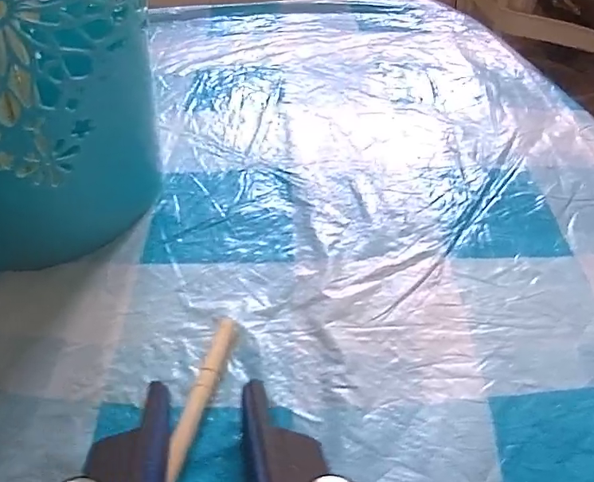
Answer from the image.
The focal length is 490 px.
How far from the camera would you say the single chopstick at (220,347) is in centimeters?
14.2
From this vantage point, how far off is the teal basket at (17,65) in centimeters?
11.6
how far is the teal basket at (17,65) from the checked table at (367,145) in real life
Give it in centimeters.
15.3
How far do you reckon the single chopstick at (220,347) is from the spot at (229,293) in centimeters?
2.2
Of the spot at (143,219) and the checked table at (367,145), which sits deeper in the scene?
checked table at (367,145)
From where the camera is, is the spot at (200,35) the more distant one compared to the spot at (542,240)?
yes
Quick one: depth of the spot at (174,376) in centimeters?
13.4
